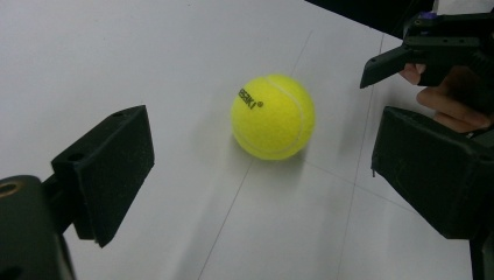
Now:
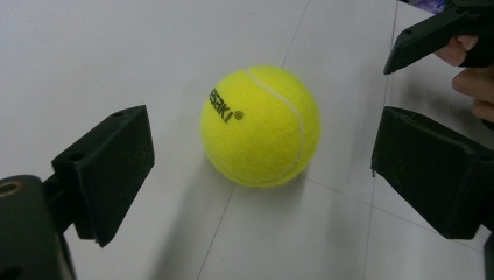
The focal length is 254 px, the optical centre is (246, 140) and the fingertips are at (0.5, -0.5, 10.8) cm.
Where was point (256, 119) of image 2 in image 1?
[271, 107]
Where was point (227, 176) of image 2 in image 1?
[248, 150]
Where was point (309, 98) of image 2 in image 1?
[307, 97]
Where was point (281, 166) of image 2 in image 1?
[287, 139]
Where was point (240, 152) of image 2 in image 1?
[260, 129]
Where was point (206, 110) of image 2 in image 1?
[237, 102]
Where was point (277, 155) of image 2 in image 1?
[285, 132]
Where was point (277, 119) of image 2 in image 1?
[285, 107]
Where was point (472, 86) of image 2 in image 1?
[429, 101]
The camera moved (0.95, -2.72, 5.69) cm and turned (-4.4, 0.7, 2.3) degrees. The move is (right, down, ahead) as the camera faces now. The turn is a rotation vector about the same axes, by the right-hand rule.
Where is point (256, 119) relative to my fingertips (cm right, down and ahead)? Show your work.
Match in image 1: (271, 107)
Lens distortion: small
With the camera's turn undone = (271, 107) rotated by (4.4, -0.7, -2.3) degrees = (266, 86)
Parallax in y = 86 − 119 = -33 px
Pixels from centre = 86 − 140 = -54 px
Depth = (focal length × move down − pixels from centre × move ahead) / parallax = (254 × (-2.72) − (-54) × 5.69) / (-33) = (-690.88 − (-307.26)) / (-33) = -383.62 / (-33) = 11.6 cm
Right of the camera = (x − centre x) × depth / focal length = (256 − 246) × 11.6 / 254 = 0.5 cm
Down from the camera = (y − centre y) × depth / focal length = (119 − 140) × 11.6 / 254 = -1.0 cm
Offset = (right, down, depth) − fingertips = (0.5, -1.0, 11.6) − (0.5, -0.5, 10.8) = (0.0, -0.5, 0.8) cm
Between the fingers? maybe
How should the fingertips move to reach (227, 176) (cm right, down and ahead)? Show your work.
Match in image 1: (248, 150)
Lens distortion: small
With the camera's turn undone = (248, 150) rotated by (4.4, -0.7, -2.3) degrees = (245, 130)
Parallax in y = 130 − 176 = -46 px
Pixels from centre = 130 − 140 = -10 px
Depth = (focal length × move down − pixels from centre × move ahead) / parallax = (254 × (-2.72) − (-10) × 5.69) / (-46) = (-690.88 − (-56.9)) / (-46) = -633.98 / (-46) = 13.8 cm
Right of the camera = (x − centre x) × depth / focal length = (227 − 246) × 13.8 / 254 = -1.0 cm
Down from the camera = (y − centre y) × depth / focal length = (176 − 140) × 13.8 / 254 = 2.0 cm
Offset = (right, down, depth) − fingertips = (-1.0, 2.0, 13.8) − (0.5, -0.5, 10.8) = (-1.5, 2.5, 3.0) cm
Between the fingers? no
